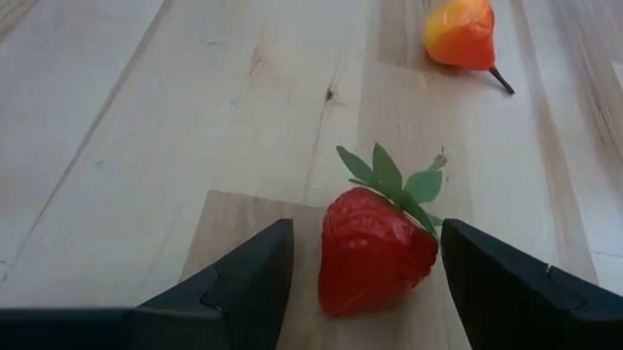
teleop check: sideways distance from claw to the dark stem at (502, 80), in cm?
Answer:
It comes to 6.2 cm right.
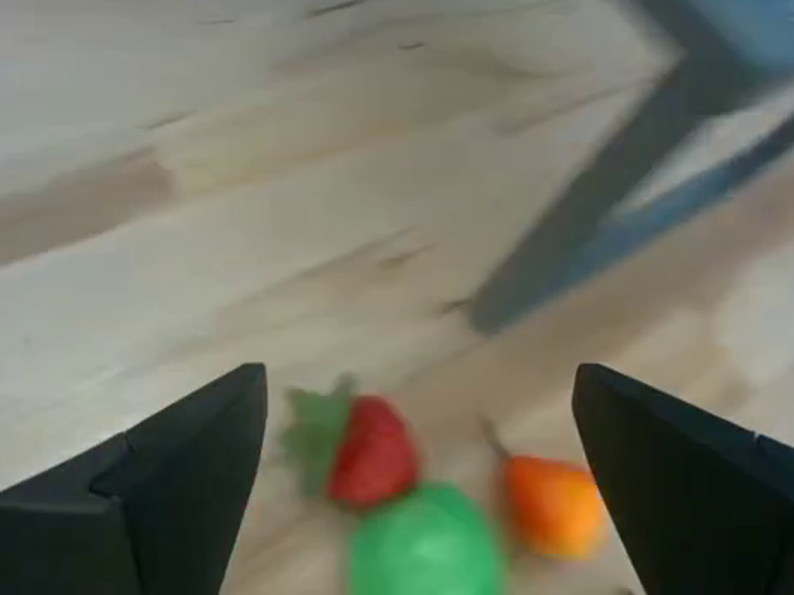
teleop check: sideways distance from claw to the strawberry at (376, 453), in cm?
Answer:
It comes to 1.2 cm left.
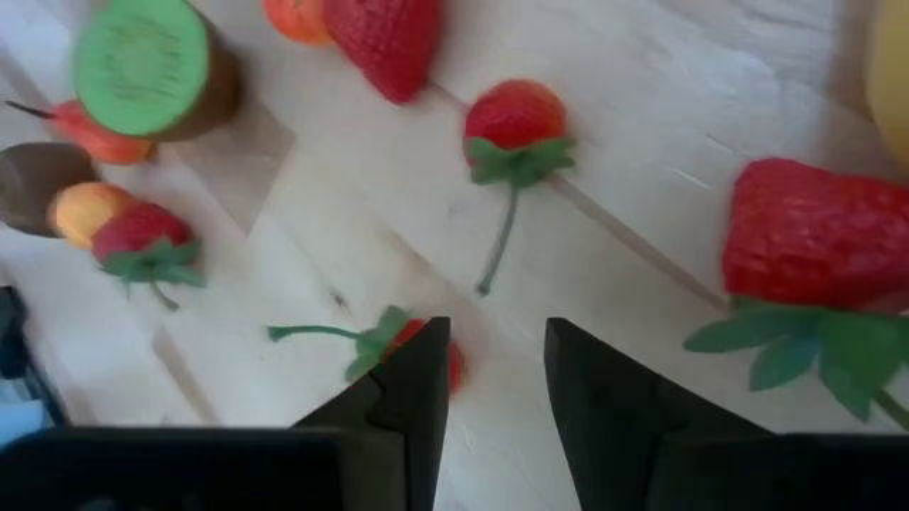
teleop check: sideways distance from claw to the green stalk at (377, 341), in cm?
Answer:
It comes to 3.3 cm left.
